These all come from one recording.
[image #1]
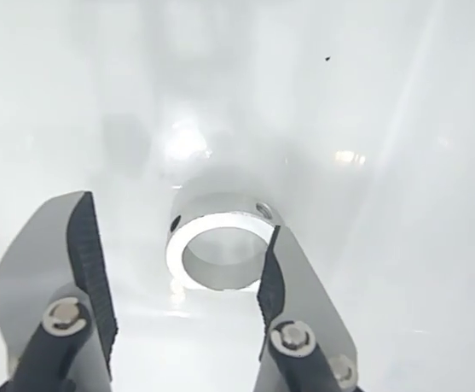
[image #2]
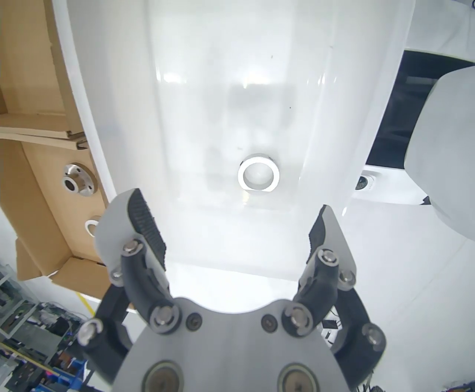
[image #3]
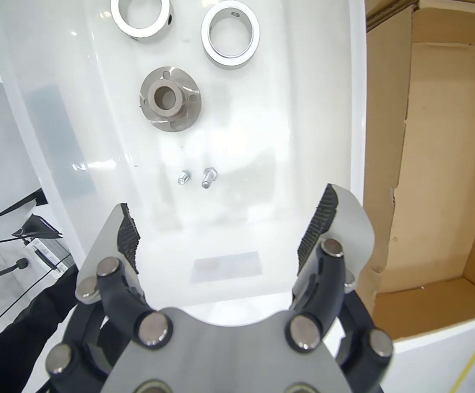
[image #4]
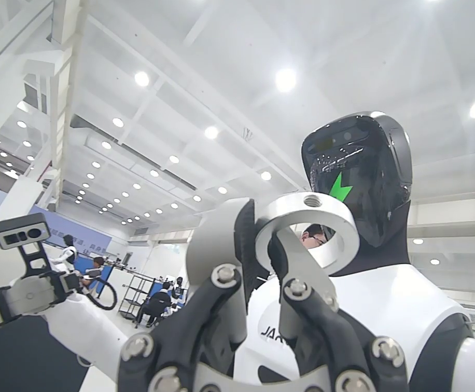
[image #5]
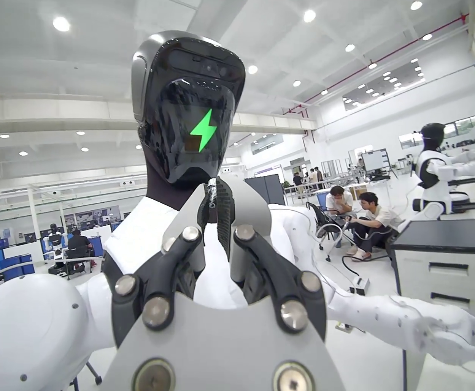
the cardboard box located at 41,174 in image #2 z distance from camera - 11 in
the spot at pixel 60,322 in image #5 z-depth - 7 in
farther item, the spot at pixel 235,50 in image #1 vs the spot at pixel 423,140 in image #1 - The spot at pixel 423,140 in image #1
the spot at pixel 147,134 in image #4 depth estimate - 257 in
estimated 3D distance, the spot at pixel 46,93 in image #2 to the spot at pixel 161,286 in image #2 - 12 in
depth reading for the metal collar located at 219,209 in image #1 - 6 in
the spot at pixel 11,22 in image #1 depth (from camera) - 5 in
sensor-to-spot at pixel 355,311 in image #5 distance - 18 in
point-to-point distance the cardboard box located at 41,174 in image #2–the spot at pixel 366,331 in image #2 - 18 in
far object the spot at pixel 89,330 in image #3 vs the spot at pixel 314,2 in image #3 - The spot at pixel 314,2 in image #3
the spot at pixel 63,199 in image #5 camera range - 198 in
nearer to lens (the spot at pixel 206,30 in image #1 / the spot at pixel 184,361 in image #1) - The spot at pixel 206,30 in image #1
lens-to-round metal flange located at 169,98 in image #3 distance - 7 in
